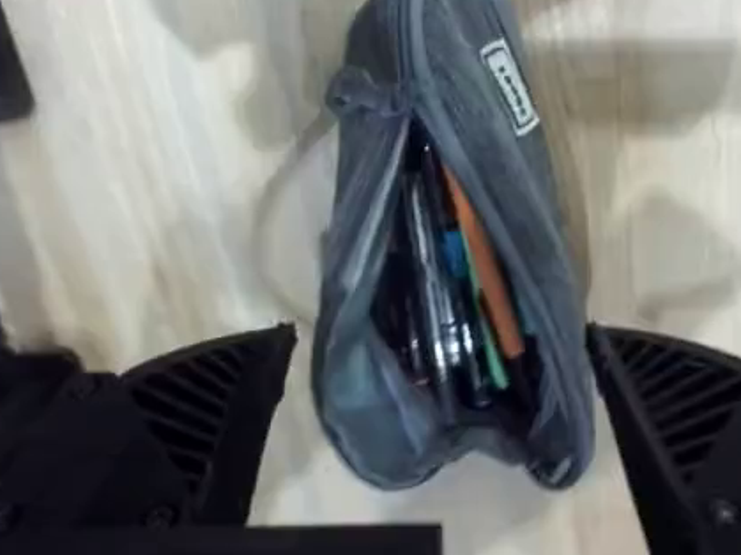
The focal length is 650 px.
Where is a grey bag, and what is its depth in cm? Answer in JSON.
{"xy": [432, 75], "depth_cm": 21.8}
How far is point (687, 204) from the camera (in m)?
0.308
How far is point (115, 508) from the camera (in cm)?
11.6
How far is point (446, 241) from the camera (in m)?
0.294
